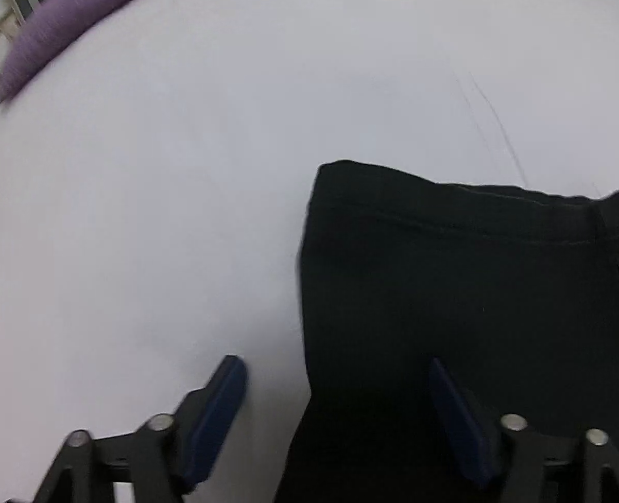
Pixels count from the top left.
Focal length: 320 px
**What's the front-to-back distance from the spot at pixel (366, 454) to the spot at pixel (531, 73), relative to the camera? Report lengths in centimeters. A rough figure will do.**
My estimate is 7 cm.

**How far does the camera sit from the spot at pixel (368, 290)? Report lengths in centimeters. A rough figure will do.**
Looks like 15 cm.

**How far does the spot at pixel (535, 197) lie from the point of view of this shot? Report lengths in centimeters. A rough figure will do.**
I'd estimate 15 cm.

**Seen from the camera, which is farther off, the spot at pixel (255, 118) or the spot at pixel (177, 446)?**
the spot at pixel (255, 118)

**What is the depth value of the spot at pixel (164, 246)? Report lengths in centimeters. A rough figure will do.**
Maybe 16 cm.

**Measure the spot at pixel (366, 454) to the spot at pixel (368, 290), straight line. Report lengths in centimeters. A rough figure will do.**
It's about 8 cm.

